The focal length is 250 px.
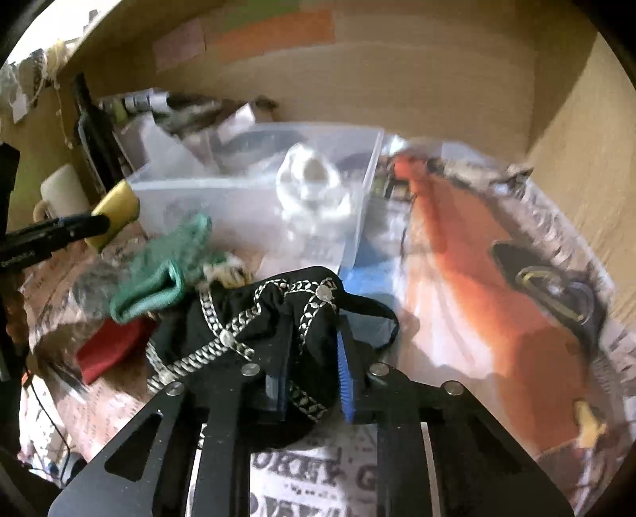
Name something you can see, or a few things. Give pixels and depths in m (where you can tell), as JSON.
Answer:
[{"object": "orange printed sheet", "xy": [477, 254], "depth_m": 0.190}, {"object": "red cloth", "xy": [111, 350]}, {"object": "cream mug", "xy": [63, 195]}, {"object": "white cloth", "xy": [310, 187], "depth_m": 0.150}]

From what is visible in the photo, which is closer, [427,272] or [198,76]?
[427,272]

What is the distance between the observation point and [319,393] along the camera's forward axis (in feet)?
0.309

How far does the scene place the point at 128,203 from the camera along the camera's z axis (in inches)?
6.54

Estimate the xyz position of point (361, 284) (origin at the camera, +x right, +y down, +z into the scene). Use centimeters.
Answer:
(3.6, 1.6, 17.8)

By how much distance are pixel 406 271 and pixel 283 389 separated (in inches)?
5.70

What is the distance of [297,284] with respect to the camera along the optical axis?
0.124 m

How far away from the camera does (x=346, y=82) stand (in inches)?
11.67

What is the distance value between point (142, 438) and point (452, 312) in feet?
0.590

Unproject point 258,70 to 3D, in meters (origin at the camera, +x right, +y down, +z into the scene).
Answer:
(-0.090, -0.325, 0.312)

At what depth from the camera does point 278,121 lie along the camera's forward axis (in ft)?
1.227

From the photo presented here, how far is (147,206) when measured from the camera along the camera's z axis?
0.216 m

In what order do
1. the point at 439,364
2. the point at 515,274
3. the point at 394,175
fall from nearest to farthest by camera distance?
the point at 439,364, the point at 515,274, the point at 394,175

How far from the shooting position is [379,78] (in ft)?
0.905

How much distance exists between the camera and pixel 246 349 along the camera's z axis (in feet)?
0.372

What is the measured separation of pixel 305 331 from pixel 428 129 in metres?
0.359

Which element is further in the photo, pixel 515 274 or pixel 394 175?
pixel 394 175

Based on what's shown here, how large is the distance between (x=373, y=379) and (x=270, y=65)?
43.8 centimetres
